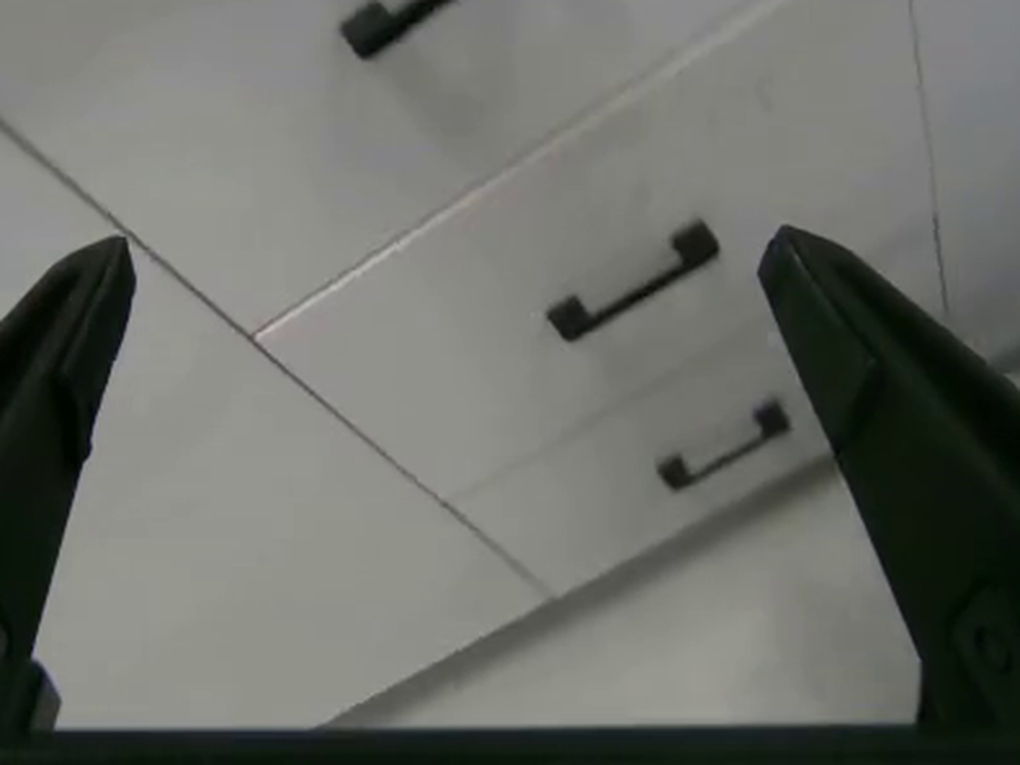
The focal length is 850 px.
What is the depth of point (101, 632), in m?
0.557
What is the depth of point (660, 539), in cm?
59.5
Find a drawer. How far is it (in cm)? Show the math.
Position in the image: (761, 137)
Opposite edges: (390, 453), (919, 108)
Size in the image = √((919 − 390)² + (453 − 108)²) = 632 px
True size ≈ 33.4 cm
Distance from the camera = focal length × true size ÷ size in the image = 850 × 33.4 ÷ 632 = 44.9 cm
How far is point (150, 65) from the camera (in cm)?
34.5
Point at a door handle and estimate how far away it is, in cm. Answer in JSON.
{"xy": [377, 27], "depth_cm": 34.3}
